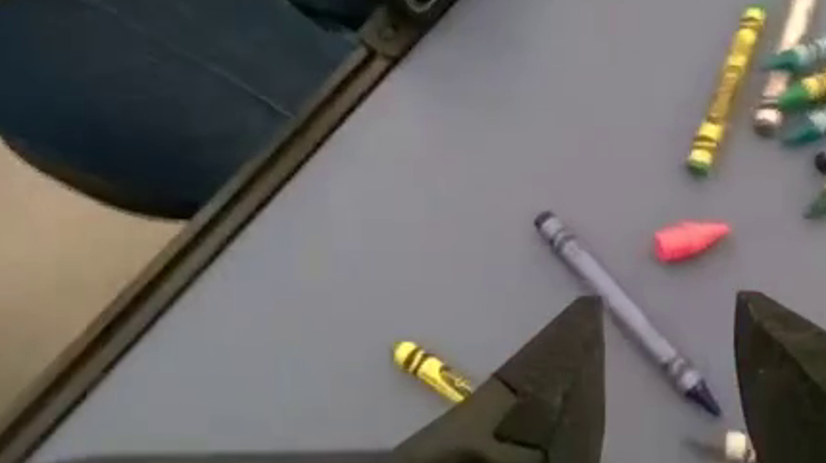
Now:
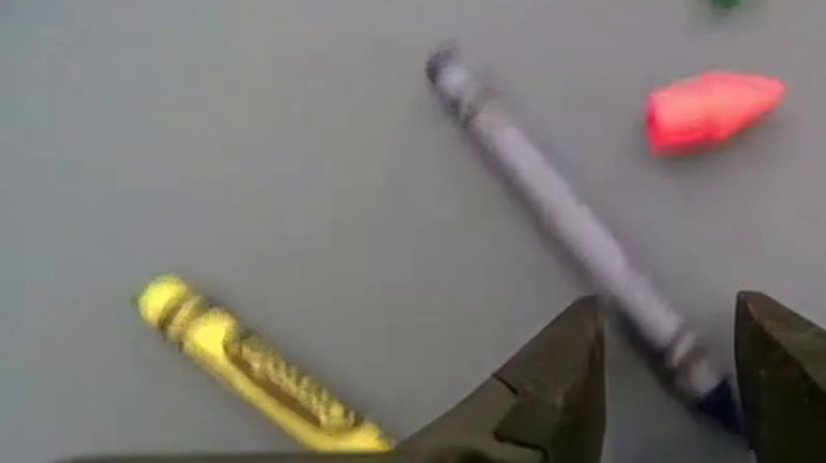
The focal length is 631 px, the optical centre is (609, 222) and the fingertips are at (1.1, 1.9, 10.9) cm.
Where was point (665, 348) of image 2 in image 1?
[667, 362]
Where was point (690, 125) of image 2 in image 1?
[679, 247]
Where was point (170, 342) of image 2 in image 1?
[409, 373]
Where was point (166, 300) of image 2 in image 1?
[408, 352]
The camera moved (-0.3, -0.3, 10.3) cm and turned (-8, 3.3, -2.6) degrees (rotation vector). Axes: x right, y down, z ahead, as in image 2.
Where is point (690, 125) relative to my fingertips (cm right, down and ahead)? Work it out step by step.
Match in image 1: (679, 247)
Lens distortion: small
Corrected for the turn = (679, 247) rotated by (8, -3.3, 2.6) degrees = (643, 161)
Shift in x = 643 - 690 = -47 px
Pixels from centre = 643 - 609 = 34 px
Depth = (focal length * move right - pixels from centre * move ahead) / shift = (631 * (-0.3) - 34 * 10.3) / (-47) = (-189.3 - 350.2) / (-47) = -539.5 / (-47) = 11.5 cm
Right of the camera = (x - centre x) * depth / focal length = (690 - 609) * 11.5 / 631 = 1.5 cm
Down from the camera = (y - centre y) * depth / focal length = (125 - 222) * 11.5 / 631 = -1.8 cm
From the fingertips = (right, down, depth) - fingertips = (1.5, -1.8, 11.5) - (1.1, 1.9, 10.9) = (0.4, -3.7, 0.6) cm
Between the fingers? no
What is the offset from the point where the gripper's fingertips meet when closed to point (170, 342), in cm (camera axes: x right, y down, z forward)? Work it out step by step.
Match in image 1: (409, 373)
Lens distortion: small
Corrected for the turn = (409, 373) rotated by (8, -3.3, 2.6) degrees = (368, 274)
Shift in x = 368 - 170 = 198 px
Pixels from centre = 368 - 609 = -241 px
Depth = (focal length * move right - pixels from centre * move ahead) / shift = (631 * (-0.3) - (-241) * 10.3) / 198 = (-189.3 - (-2482.3)) / 198 = 2293 / 198 = 11.6 cm
Right of the camera ~ -8.2 cm
Down from the camera ~ 2.3 cm
From the fingertips = (right, down, depth) - fingertips = (-8.2, 2.3, 11.6) - (1.1, 1.9, 10.9) = (-9.3, 0.4, 0.7) cm
Between the fingers? no
